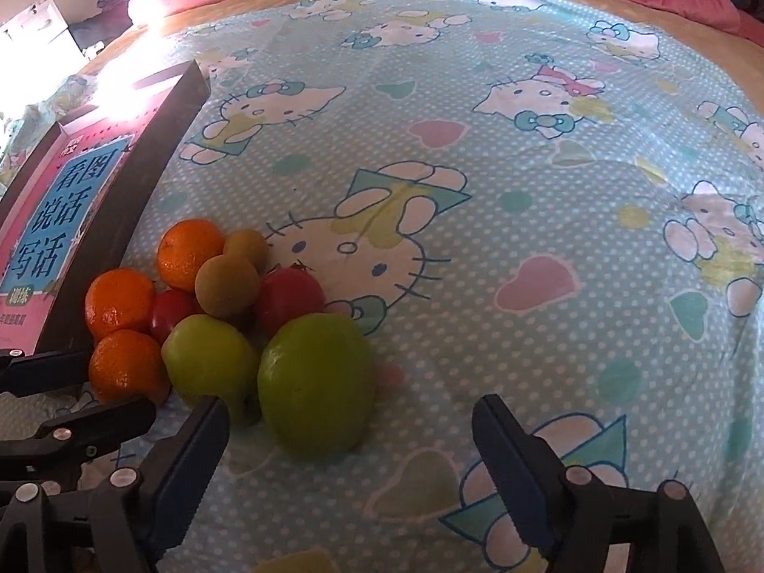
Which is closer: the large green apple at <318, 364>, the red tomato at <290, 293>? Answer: large green apple
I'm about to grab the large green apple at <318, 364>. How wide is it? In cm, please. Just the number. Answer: 3.9
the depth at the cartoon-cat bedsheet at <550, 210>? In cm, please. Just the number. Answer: 16.0
